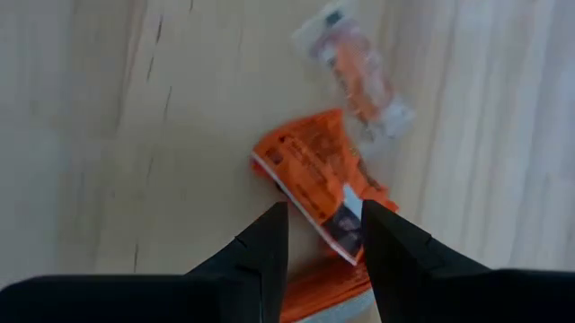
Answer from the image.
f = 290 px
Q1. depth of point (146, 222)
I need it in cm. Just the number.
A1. 11.9

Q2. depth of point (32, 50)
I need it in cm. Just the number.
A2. 10.2

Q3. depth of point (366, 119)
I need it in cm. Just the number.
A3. 15.3

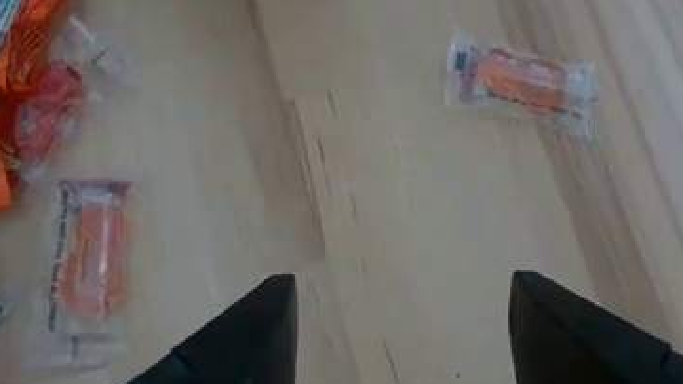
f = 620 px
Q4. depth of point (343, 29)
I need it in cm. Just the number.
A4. 28.7

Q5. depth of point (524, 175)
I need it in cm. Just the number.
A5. 28.1

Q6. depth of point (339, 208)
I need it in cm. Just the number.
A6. 26.4

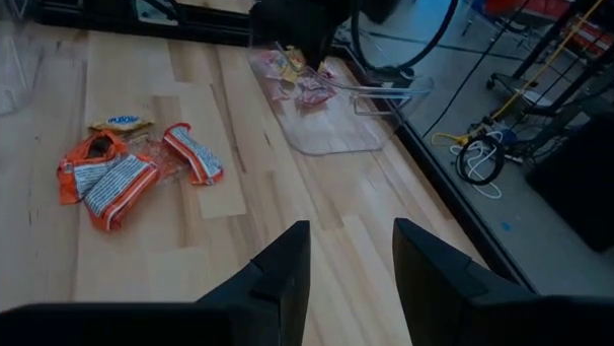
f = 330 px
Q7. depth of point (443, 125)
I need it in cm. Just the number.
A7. 230.9

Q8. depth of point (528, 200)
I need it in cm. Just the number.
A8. 200.8

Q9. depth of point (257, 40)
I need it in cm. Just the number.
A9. 50.6

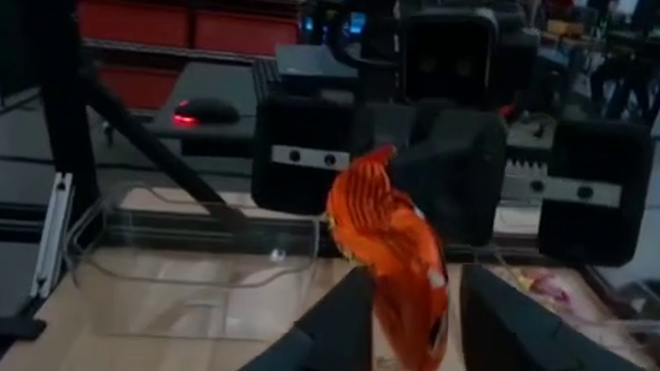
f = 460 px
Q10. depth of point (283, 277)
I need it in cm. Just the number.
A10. 62.0

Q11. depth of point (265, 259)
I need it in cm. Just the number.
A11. 65.5

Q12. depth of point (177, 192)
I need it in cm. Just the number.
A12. 75.4

